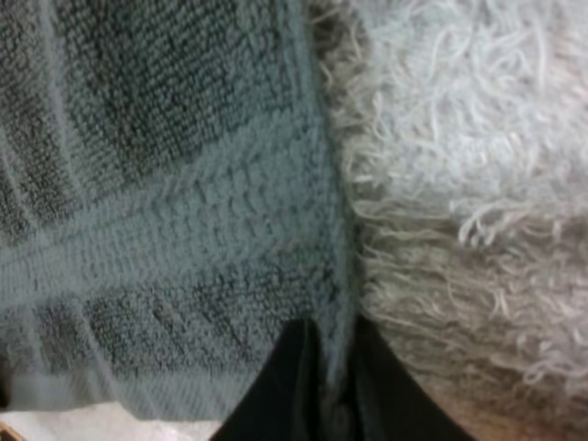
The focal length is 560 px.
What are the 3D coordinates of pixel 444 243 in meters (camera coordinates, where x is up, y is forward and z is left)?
(-0.002, 0.097, -0.025)

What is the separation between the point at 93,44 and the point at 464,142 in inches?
3.29

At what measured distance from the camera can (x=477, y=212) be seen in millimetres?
90

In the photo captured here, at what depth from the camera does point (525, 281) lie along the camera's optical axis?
3.53 inches

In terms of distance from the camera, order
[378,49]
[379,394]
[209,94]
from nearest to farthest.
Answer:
[379,394] → [378,49] → [209,94]

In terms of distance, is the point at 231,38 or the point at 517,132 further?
the point at 231,38

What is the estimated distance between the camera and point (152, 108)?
4.99 inches

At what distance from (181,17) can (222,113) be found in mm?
20

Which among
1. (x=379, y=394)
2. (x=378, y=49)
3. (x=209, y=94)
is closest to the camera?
(x=379, y=394)

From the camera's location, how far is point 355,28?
95mm

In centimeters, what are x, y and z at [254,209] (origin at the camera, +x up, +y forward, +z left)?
(0.4, 11.8, 1.0)

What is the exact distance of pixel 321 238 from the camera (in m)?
0.110

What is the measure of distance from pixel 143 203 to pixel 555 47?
0.102m

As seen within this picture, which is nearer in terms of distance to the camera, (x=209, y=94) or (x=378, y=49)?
(x=378, y=49)

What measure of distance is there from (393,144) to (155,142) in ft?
0.196

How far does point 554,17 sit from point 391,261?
49 millimetres

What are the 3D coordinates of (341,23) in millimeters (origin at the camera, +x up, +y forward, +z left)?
(35, 97, -7)

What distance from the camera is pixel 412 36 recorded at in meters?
0.088

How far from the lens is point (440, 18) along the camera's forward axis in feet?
0.274

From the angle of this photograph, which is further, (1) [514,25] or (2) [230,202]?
(2) [230,202]

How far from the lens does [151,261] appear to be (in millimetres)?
151

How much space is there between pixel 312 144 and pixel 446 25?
0.104 ft

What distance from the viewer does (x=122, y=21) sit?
117 millimetres
